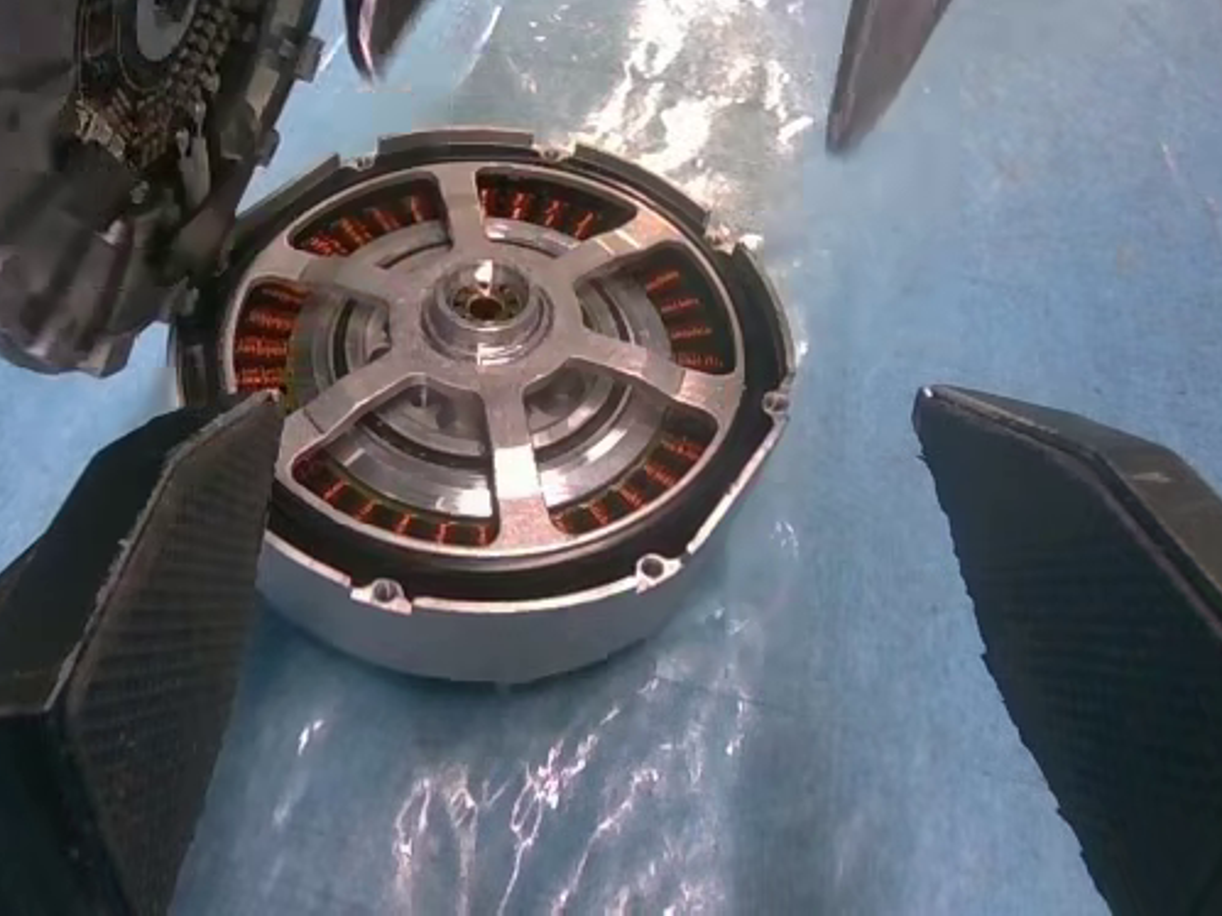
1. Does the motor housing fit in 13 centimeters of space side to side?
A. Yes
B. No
A
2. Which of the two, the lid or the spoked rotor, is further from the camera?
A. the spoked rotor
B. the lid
A
